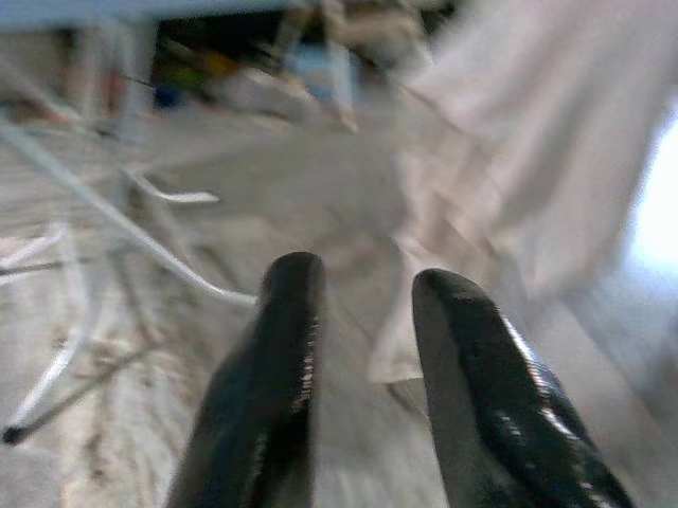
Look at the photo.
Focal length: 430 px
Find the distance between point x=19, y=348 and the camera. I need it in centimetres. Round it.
90
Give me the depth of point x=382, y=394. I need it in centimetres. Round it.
86
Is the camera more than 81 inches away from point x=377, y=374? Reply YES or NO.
NO
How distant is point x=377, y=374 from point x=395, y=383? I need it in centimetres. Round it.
4
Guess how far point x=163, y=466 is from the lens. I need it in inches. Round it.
30
